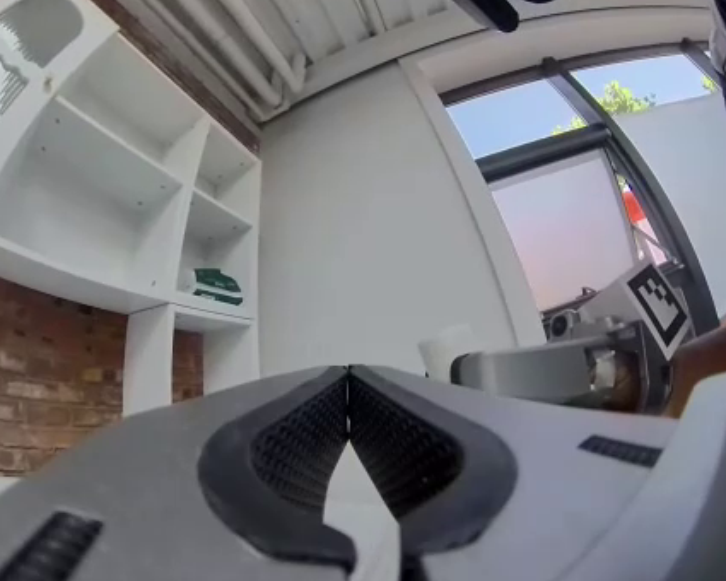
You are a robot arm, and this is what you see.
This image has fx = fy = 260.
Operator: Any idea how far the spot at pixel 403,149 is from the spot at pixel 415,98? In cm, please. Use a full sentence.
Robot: The spot at pixel 403,149 and the spot at pixel 415,98 are 39.4 centimetres apart.
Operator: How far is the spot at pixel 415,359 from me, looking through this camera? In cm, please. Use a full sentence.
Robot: The distance from the camera to the spot at pixel 415,359 comes out to 94.7 centimetres.
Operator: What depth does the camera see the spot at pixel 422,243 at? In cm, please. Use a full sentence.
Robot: The spot at pixel 422,243 lies at roughly 101.9 centimetres from the camera.
